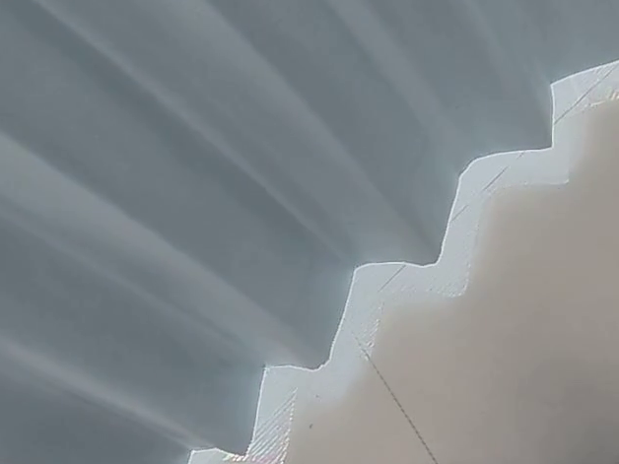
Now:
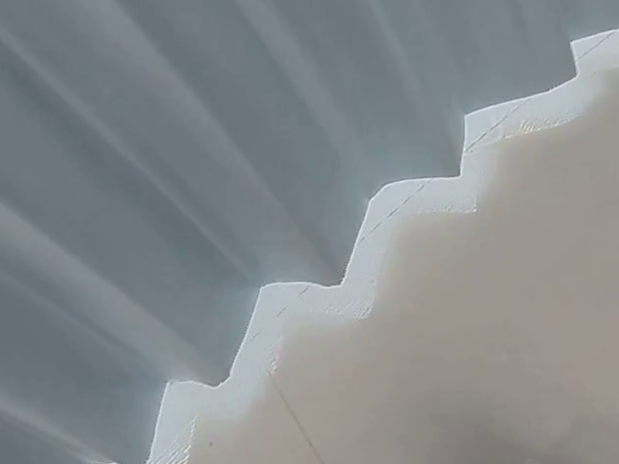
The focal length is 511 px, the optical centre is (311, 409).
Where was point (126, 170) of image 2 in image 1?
[218, 161]
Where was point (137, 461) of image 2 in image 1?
[238, 446]
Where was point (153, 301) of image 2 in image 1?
[251, 289]
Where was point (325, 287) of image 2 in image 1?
[421, 265]
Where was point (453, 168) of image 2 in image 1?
[544, 140]
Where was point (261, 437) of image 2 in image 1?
[362, 419]
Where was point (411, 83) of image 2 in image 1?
[498, 55]
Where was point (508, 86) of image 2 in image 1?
[595, 51]
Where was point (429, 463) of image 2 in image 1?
[533, 443]
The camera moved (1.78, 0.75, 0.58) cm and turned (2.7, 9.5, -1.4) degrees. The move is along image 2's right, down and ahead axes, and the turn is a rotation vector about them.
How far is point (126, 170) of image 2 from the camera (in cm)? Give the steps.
In image 1: (218, 161)
Lens distortion: too large to triangulate
Depth ≈ 50.6 cm
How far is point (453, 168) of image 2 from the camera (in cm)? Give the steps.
In image 1: (544, 140)
Lens distortion: too large to triangulate
Depth ≈ 59.5 cm
